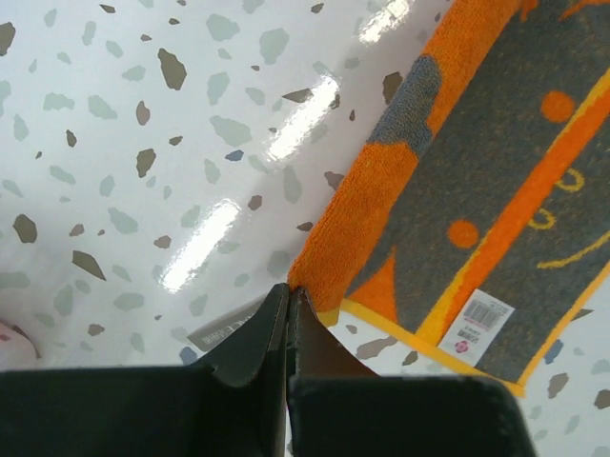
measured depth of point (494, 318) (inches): 9.9
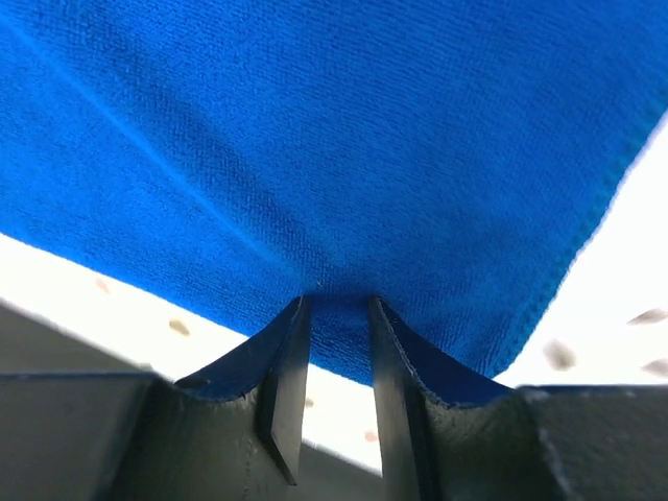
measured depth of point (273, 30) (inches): 4.0
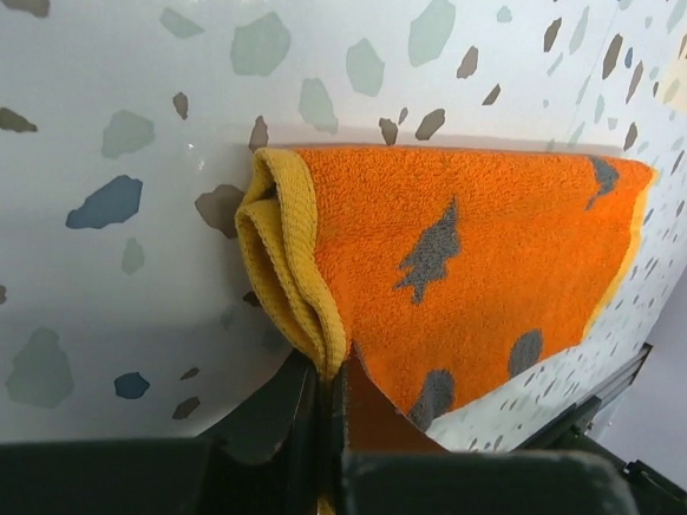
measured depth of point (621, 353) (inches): 22.1
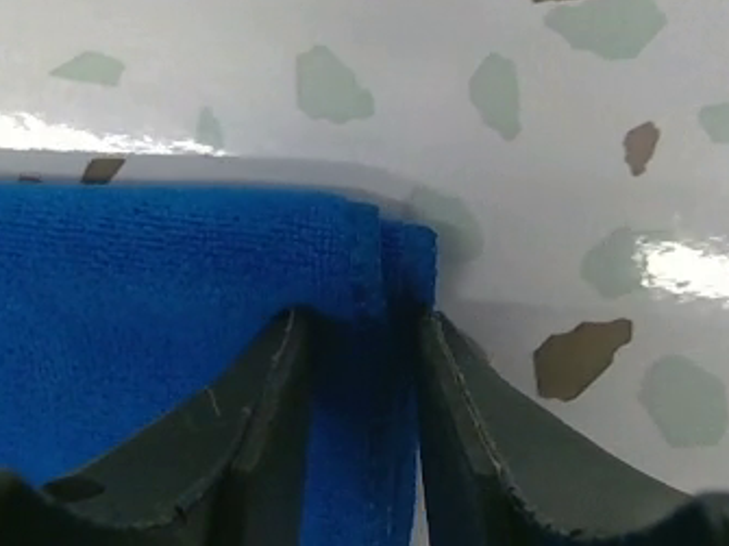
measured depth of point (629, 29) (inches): 5.1
